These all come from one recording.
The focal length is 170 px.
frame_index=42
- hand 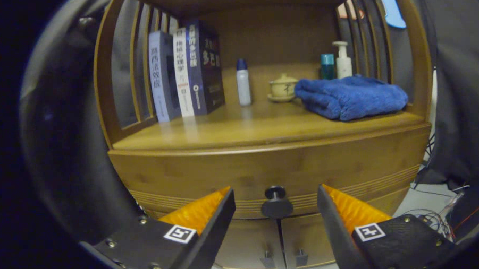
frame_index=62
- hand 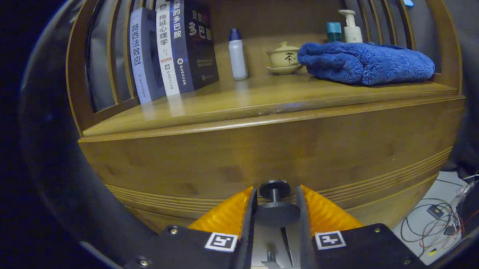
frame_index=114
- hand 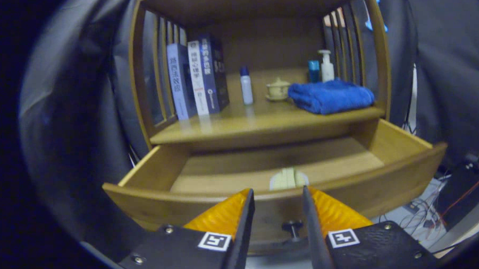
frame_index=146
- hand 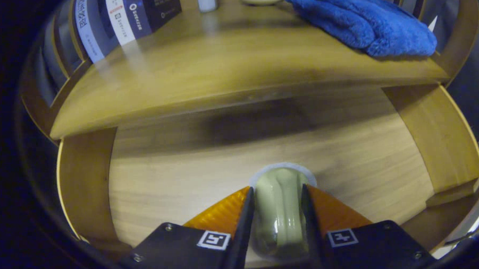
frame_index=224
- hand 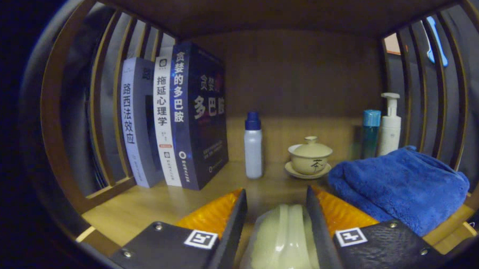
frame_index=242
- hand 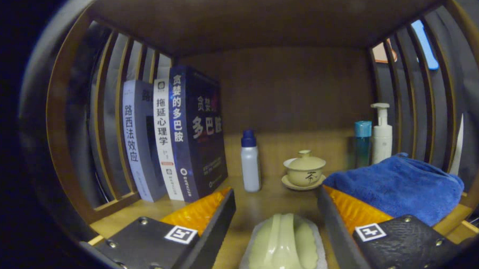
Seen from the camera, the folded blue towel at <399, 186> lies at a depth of 14 cm.
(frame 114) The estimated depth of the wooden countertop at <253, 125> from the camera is 34 cm.
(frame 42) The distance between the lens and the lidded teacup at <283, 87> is 39 cm.
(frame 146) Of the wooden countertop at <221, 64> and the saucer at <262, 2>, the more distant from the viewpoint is the saucer.
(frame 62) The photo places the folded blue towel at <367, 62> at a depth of 12 cm.
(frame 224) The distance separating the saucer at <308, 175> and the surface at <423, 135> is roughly 24 cm.
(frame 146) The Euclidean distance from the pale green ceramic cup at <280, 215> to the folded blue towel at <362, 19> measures 20 cm.
